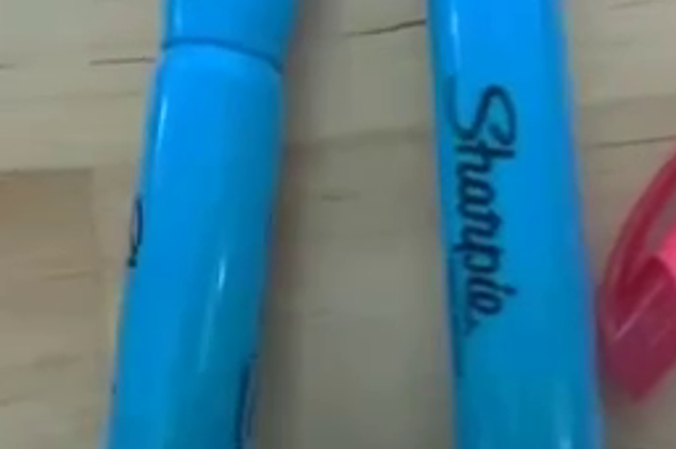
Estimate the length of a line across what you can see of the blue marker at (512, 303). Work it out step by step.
True size ~ 1.6 cm
Endpoints: (450, 309), (589, 297)
Size in pixels = sqrt((589 - 450)**2 + (309 - 297)**2) = 140 px
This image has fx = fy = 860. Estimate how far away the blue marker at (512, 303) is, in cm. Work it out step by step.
Depth = focal length * true size / size in pixels = 860 * 1.6 / 140 = 9.8 cm
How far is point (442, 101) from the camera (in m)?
0.101
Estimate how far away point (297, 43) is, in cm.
11.4
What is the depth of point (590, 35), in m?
0.110
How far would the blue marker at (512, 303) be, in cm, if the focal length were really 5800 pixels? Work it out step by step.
Depth = focal length * true size / size in pixels = 5800 * 1.6 / 140 = 66.3 cm
